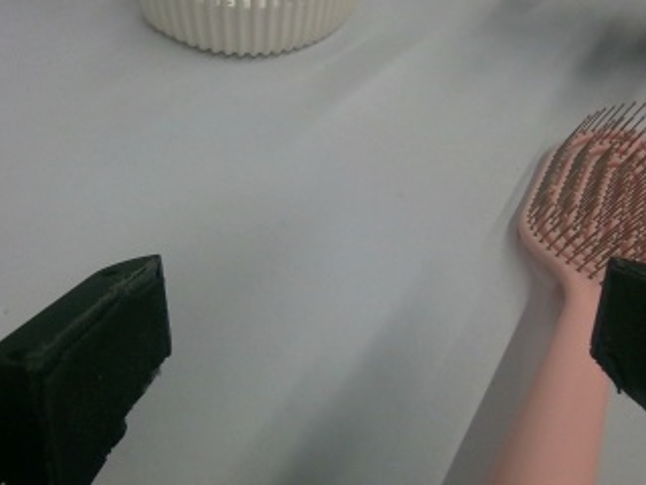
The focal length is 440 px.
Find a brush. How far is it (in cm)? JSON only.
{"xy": [612, 205], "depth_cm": 21.2}
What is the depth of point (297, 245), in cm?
18.8
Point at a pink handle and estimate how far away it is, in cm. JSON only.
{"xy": [550, 453], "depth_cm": 12.7}
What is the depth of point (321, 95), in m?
0.25
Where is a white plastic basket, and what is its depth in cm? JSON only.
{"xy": [241, 27], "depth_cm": 23.5}
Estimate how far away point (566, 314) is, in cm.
15.9
